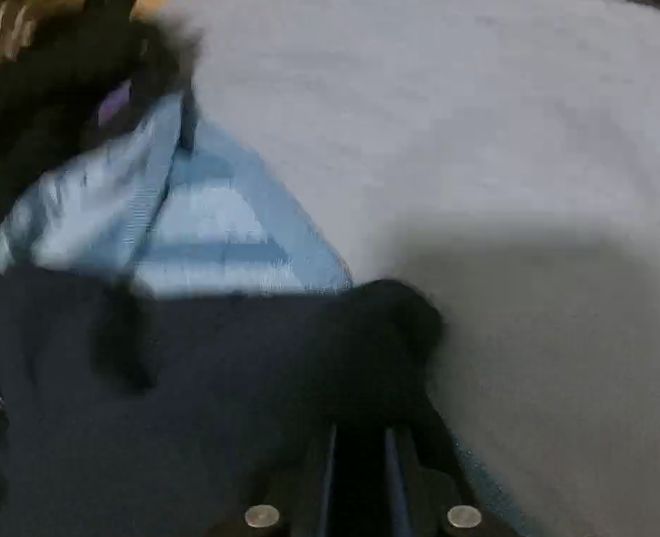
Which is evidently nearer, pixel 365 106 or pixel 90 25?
pixel 365 106

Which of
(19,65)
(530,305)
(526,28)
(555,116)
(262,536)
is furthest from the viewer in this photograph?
(19,65)

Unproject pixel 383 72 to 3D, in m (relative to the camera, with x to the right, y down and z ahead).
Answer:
(0.022, -0.085, 0.174)

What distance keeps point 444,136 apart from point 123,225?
0.464 feet

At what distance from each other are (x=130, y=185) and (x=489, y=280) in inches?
6.67

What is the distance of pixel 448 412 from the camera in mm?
99

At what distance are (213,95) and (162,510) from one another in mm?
202

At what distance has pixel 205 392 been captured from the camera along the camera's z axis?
119 mm

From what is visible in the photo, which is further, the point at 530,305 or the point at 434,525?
the point at 530,305

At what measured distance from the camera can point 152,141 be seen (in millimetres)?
207

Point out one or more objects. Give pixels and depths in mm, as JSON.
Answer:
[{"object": "light blue striped garment", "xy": [208, 243], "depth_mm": 160}]

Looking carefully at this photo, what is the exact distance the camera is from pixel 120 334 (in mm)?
149

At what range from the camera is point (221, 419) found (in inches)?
4.44

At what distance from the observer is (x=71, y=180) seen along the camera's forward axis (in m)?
0.209

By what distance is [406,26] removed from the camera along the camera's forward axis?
0.187 m

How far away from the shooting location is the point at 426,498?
3.00 inches

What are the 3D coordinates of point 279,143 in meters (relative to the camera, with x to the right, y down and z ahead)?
(-0.021, -0.052, 0.175)
